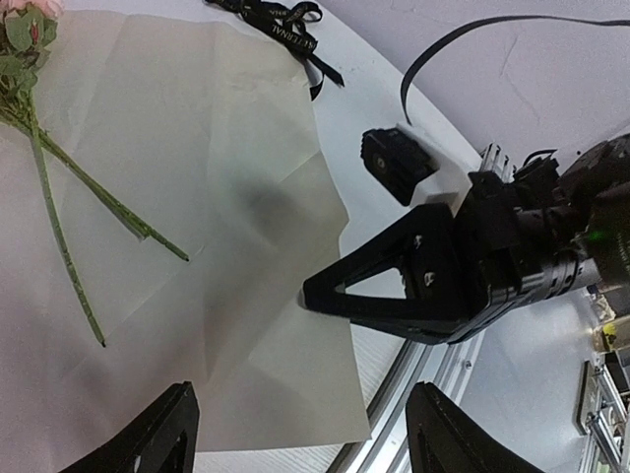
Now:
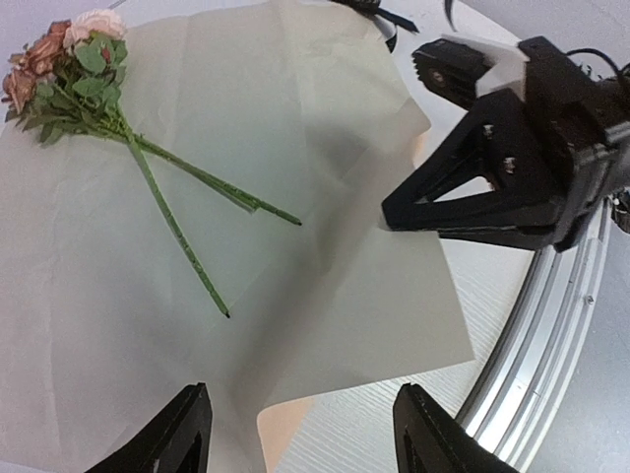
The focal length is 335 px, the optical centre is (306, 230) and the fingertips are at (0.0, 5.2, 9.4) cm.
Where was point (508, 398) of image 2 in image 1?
[381, 454]
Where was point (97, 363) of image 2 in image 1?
out of view
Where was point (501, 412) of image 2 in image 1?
[373, 469]
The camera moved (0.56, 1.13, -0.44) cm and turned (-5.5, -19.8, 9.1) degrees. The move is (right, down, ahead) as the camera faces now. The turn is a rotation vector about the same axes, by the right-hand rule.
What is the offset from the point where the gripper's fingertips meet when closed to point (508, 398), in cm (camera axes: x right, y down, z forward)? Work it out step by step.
Same point in image 1: (381, 454)
Lens distortion: too large to triangulate
Depth ≈ 23.7 cm
Right of the camera ≈ 18.1 cm
Down from the camera ≈ 15.0 cm
From the fingertips = (right, down, depth) - fingertips = (18.1, 15.0, 23.7) - (0.0, 5.2, 9.4) = (18.1, 9.8, 14.3) cm
Would closing now pinch that exact spot? no
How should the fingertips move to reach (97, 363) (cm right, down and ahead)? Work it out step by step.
Same point in image 1: out of view, so can't triangulate
Depth ≈ 23.2 cm
Right of the camera ≈ -17.8 cm
Down from the camera ≈ 11.3 cm
From the fingertips = (right, down, depth) - fingertips = (-17.8, 11.3, 23.2) - (0.0, 5.2, 9.4) = (-17.8, 6.1, 13.8) cm
Would closing now pinch that exact spot? no
